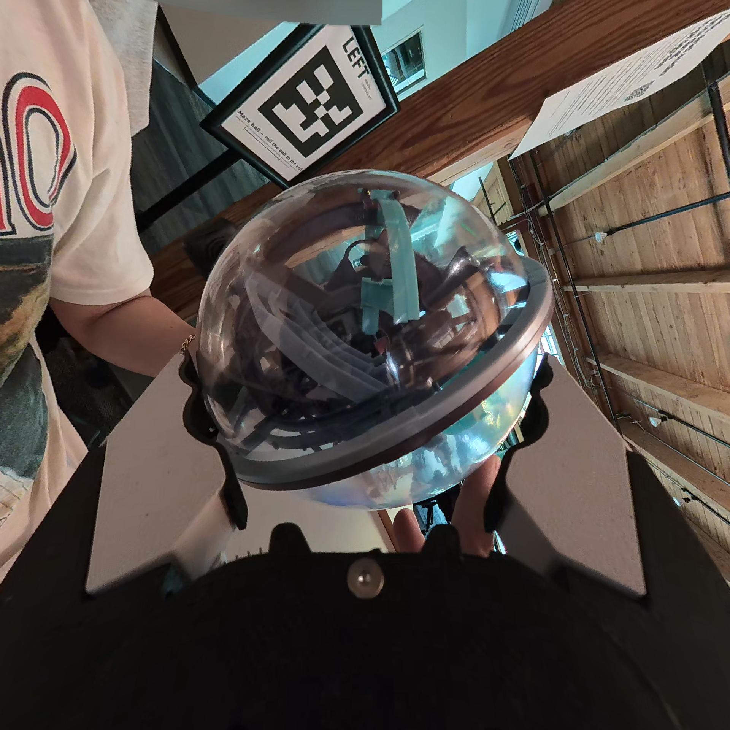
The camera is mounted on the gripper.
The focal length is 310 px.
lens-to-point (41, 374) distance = 12 inches
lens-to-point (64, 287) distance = 13 inches
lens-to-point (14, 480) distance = 10 inches
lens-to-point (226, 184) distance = 99 inches
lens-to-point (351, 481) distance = 4 inches
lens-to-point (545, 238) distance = 196 inches
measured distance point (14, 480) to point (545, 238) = 241 inches
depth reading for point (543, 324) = 4 inches
